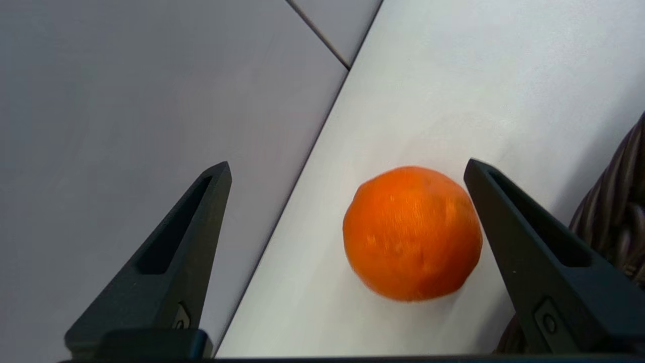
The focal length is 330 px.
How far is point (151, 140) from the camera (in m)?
0.15
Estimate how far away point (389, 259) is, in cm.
15.1
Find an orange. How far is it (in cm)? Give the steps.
Pixel: (412, 233)
Endpoints: (397, 168), (426, 300)
Apparent span = sqrt((426 - 397)^2 + (300 - 168)^2) = 135 px
Real span ≈ 6.6 cm
Distance from the camera = focal length * real span / apparent span = 330 * 6.6 / 135 = 16.1 cm
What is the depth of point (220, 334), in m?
0.28
